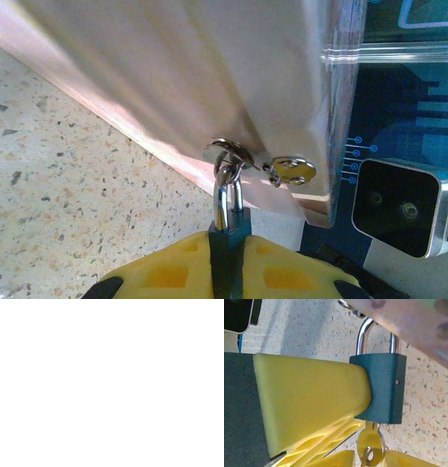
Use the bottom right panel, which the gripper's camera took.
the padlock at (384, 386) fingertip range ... 3.0cm
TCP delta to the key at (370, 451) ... 0.0cm to the right, then 0.5cm up, then 0.1cm forward
